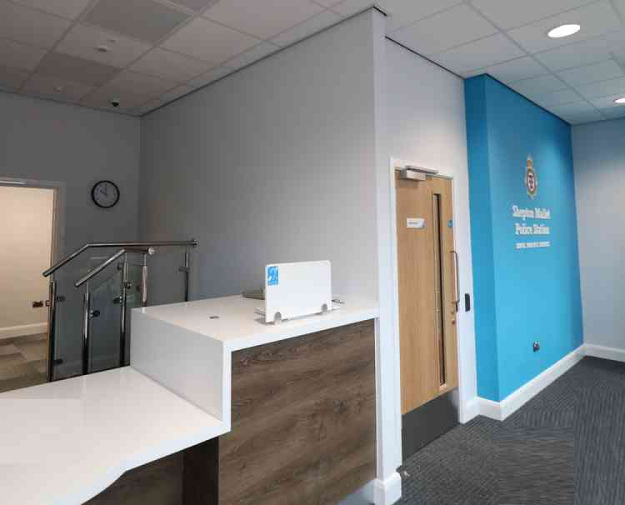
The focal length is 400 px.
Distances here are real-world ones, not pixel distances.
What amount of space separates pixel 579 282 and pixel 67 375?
5865mm

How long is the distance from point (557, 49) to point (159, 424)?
140 inches

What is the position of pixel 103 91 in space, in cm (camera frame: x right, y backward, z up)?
(-206, -389, 158)

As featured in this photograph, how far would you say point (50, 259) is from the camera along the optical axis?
14.1ft

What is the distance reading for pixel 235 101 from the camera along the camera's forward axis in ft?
11.1

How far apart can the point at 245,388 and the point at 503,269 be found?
8.50 feet

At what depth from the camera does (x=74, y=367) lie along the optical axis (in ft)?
13.4

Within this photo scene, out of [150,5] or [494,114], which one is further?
[494,114]

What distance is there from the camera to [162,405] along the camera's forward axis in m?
1.61

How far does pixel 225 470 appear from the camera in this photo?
1.52 meters

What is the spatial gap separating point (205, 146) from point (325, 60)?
5.25 ft

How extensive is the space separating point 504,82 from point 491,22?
1.14 metres

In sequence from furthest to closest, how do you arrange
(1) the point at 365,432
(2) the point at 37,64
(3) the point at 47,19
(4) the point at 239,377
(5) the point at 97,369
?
1. (5) the point at 97,369
2. (2) the point at 37,64
3. (3) the point at 47,19
4. (1) the point at 365,432
5. (4) the point at 239,377

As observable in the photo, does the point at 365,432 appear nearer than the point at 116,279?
Yes

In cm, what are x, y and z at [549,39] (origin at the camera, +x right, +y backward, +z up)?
(168, -280, 151)

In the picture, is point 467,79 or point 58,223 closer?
point 467,79

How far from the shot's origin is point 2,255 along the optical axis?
5918 mm

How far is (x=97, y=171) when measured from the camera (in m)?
4.53

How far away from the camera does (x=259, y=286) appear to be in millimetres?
3180

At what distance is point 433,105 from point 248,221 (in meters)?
1.72

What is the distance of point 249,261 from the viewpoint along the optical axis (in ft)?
10.6

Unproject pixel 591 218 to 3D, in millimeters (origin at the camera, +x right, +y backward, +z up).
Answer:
(3413, -4836, 417)

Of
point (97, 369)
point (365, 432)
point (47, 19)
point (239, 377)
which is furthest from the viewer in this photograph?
point (97, 369)
